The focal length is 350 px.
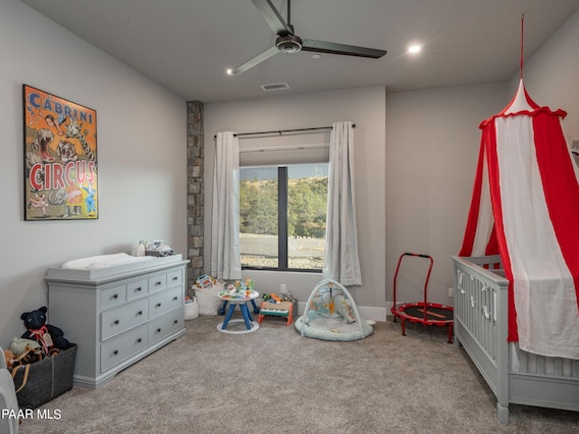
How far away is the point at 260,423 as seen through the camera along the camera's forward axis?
2085mm

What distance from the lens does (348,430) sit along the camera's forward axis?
6.62 ft

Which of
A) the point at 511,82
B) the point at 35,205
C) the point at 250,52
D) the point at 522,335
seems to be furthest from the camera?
the point at 511,82

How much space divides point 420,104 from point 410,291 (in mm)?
2289

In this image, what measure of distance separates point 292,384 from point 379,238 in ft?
6.87

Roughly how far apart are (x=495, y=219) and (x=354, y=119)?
2.23 m

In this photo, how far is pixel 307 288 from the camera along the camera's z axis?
14.3 feet

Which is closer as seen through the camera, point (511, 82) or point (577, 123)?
point (577, 123)

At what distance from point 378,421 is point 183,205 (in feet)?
11.1

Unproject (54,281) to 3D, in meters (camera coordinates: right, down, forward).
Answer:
(-1.75, 0.48, 2.61)

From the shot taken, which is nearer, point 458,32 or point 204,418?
point 204,418

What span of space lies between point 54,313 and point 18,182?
3.25 ft

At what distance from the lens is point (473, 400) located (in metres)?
2.34

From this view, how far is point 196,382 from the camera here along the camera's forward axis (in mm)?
2576

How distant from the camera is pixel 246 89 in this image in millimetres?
4187

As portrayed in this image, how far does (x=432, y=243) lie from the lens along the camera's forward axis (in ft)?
14.0

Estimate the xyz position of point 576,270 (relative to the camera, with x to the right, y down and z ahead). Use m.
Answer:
(1.65, 0.31, 2.04)

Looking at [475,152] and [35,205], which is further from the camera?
[475,152]

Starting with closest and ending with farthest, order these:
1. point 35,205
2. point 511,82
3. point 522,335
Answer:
point 522,335 → point 35,205 → point 511,82

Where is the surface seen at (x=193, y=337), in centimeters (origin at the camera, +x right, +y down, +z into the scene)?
(-96, 120, 351)

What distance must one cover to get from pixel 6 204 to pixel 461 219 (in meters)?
4.35

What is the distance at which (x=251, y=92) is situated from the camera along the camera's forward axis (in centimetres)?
429

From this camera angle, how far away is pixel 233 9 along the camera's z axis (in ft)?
8.61
